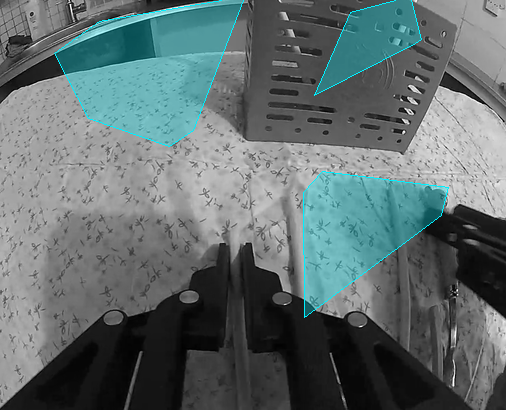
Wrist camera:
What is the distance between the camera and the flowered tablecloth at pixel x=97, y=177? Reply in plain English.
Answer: The range from the camera to the flowered tablecloth at pixel x=97, y=177 is 0.144 m.
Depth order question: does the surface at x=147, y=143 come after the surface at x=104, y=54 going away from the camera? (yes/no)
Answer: no
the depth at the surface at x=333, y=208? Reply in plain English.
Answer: The camera sees the surface at x=333, y=208 at a depth of 0.146 m.
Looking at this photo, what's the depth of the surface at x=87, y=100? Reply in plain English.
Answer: In camera coordinates, the surface at x=87, y=100 has a depth of 0.203 m.
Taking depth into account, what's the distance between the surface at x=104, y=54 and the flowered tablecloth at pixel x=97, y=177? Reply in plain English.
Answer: A straight line from the surface at x=104, y=54 to the flowered tablecloth at pixel x=97, y=177 would be 0.746 m long.
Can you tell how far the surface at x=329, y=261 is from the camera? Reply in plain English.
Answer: The surface at x=329, y=261 appears at a camera distance of 0.126 m.
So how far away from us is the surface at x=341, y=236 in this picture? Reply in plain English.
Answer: Measured from the camera, the surface at x=341, y=236 is 0.136 m away.
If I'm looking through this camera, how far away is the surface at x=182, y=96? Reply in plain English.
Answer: The distance from the camera to the surface at x=182, y=96 is 0.203 m.
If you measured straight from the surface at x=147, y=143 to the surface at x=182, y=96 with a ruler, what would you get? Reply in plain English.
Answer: The real-world distance between the surface at x=147, y=143 and the surface at x=182, y=96 is approximately 0.069 m.
